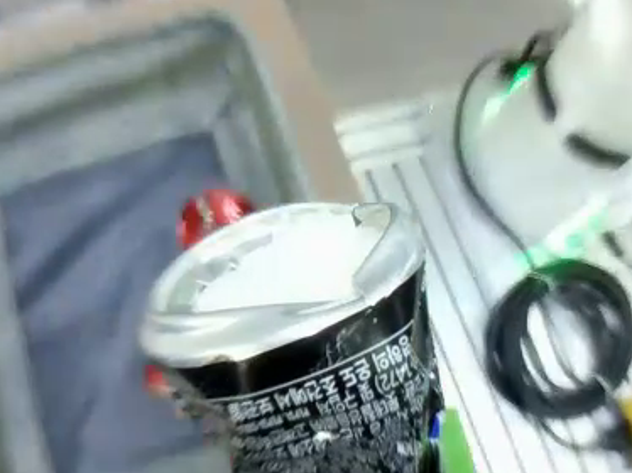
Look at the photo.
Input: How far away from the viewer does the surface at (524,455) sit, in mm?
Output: Around 510 millimetres.
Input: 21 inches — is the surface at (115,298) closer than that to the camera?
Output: Yes.
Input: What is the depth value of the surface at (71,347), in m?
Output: Its depth is about 0.357 metres.
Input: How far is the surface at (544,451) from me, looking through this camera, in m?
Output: About 0.512 metres from the camera.
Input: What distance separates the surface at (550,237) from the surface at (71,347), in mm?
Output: approx 426 millimetres
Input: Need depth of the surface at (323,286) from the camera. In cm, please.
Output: Approximately 10.4 centimetres.
